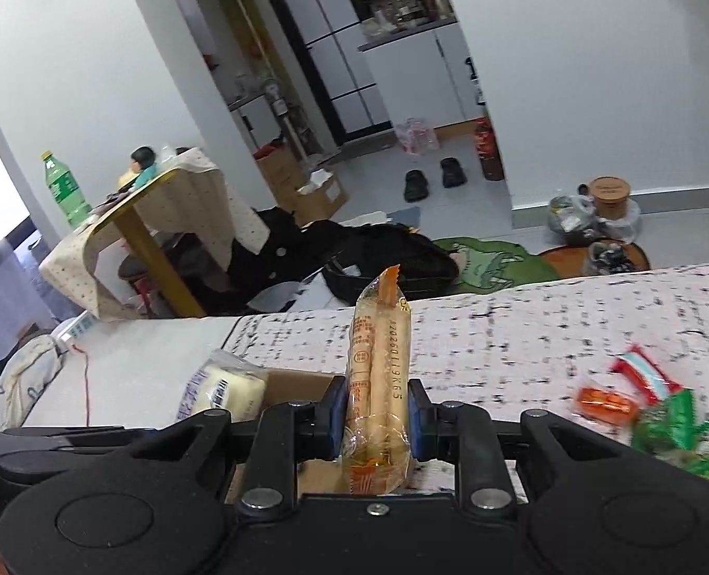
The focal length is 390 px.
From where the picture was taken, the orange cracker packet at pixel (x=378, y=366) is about 5.1 in away.
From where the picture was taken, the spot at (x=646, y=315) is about 11.2 in away.
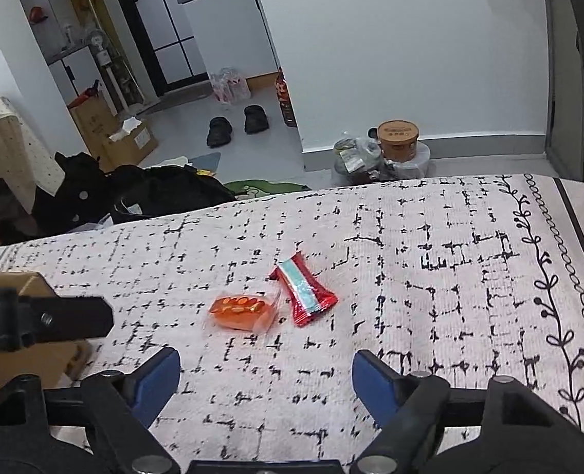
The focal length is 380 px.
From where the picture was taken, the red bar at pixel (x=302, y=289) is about 11.0 in away.
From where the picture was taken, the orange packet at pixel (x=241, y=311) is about 10.7 in away.
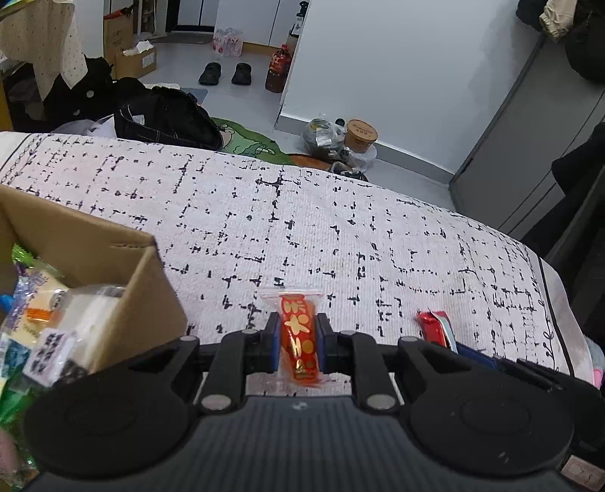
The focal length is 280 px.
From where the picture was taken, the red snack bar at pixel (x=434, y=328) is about 7.8 in away.
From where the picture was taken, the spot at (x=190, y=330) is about 7.1 in away.
